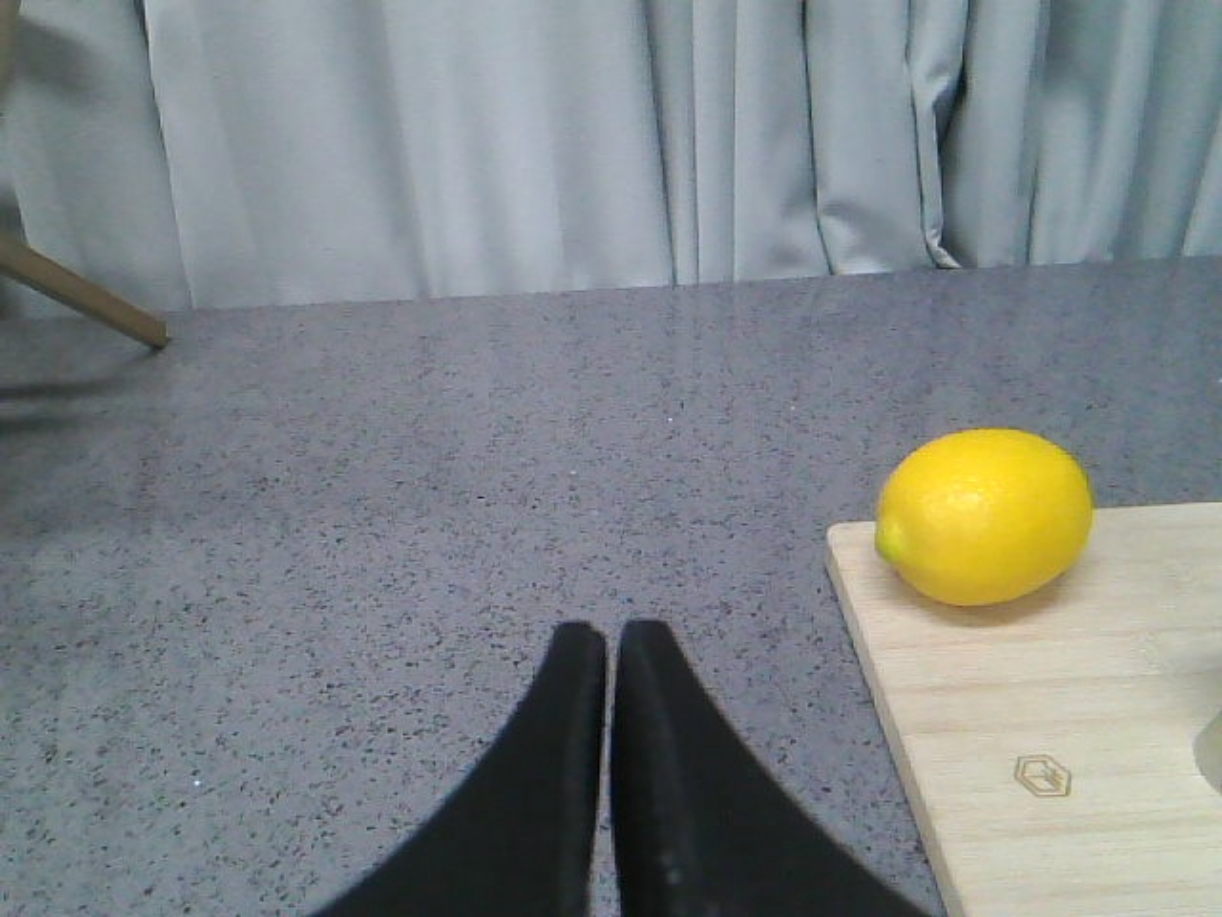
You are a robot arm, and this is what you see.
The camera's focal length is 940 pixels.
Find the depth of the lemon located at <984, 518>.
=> The camera is 341 millimetres from the lemon located at <984, 518>.
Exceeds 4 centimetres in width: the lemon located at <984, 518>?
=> Yes.
